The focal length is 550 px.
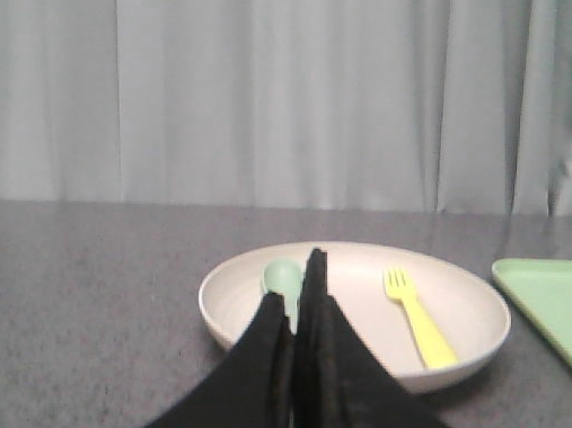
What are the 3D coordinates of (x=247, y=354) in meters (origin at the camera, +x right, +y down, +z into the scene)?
(-0.006, 0.023, 0.090)

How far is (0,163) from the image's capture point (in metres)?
0.760

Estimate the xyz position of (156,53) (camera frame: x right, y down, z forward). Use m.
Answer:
(-0.168, -0.208, 0.724)

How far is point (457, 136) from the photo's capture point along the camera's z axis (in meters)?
0.754

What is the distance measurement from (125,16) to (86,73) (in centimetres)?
9.1

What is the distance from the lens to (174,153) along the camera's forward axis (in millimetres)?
758

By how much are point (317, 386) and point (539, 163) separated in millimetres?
772

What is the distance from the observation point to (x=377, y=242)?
0.634 m

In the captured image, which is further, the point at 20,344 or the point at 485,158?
the point at 485,158

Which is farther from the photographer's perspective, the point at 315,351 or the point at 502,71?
the point at 502,71

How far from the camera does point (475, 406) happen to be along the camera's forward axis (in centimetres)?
33.0

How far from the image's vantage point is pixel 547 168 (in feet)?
2.537

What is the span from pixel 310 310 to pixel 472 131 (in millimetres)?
700

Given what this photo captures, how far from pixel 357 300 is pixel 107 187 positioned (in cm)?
44.2

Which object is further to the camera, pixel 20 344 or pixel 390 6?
pixel 390 6

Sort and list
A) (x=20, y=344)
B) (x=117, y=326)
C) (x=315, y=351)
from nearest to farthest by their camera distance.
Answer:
(x=315, y=351) → (x=20, y=344) → (x=117, y=326)

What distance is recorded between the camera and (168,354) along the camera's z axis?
0.380 meters

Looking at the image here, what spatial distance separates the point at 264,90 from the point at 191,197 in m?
0.179

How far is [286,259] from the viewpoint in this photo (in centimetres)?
49.6

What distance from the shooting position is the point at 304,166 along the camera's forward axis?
0.765m

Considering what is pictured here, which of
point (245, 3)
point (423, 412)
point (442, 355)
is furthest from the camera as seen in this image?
point (245, 3)

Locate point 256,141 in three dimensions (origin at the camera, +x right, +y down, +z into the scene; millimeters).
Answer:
(-40, -99, 755)

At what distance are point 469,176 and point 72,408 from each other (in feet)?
2.005
